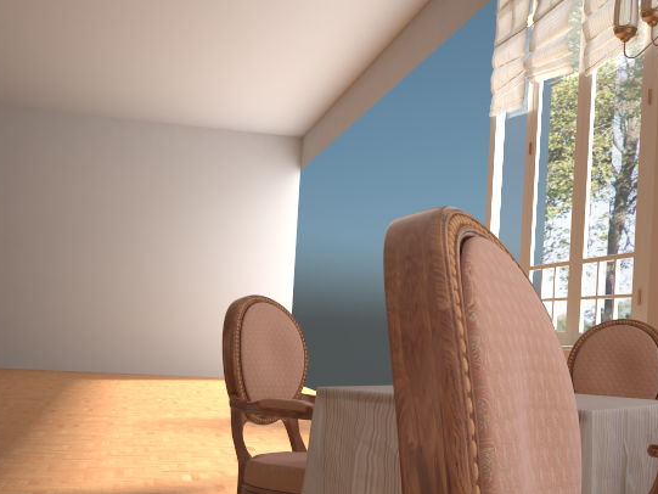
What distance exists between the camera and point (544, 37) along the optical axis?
6637 mm

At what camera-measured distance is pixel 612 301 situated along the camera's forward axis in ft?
18.1

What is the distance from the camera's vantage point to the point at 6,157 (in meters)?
17.2

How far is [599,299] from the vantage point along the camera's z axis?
5.71 m

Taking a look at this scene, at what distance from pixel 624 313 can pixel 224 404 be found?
22.2 ft

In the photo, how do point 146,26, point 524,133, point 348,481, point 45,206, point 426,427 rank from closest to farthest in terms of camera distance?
point 426,427 < point 348,481 < point 524,133 < point 146,26 < point 45,206

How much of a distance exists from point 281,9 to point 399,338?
1053 centimetres

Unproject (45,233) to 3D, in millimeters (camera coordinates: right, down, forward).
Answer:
(-4348, -201, 17191)

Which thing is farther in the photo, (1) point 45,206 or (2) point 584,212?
(1) point 45,206

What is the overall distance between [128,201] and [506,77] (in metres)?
11.0

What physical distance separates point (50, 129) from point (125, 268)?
2415 millimetres

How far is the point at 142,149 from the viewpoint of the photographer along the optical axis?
17.5 metres

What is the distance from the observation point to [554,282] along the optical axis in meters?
6.34

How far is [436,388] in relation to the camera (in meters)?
0.69

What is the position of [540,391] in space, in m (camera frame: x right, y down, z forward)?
(0.17, 0.12, 0.88)

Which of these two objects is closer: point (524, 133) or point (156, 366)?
point (524, 133)

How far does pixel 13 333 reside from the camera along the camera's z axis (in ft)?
55.8

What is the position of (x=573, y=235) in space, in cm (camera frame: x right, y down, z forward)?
(140, -7, 610)

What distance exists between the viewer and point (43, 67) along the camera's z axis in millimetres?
14358

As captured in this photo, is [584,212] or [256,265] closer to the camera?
[584,212]

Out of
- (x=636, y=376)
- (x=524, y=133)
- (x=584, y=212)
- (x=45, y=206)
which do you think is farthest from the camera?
(x=45, y=206)

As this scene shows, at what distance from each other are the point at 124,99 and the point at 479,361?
15706mm

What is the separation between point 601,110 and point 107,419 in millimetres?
5137
